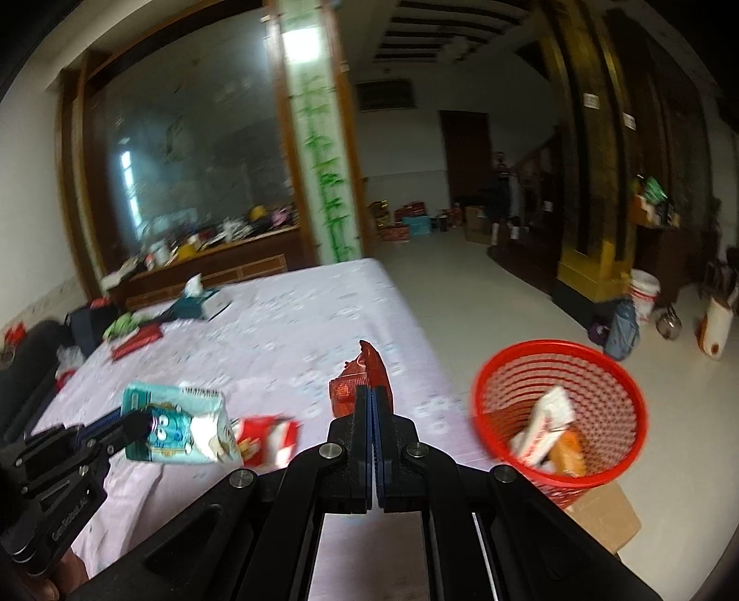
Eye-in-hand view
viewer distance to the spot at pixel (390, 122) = 3.773 meters
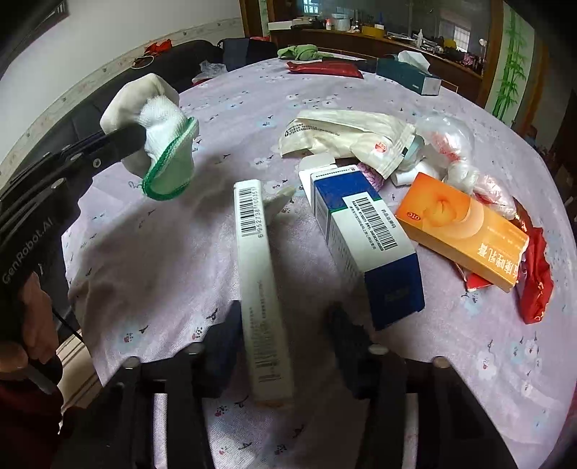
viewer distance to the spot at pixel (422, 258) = 0.138 meters
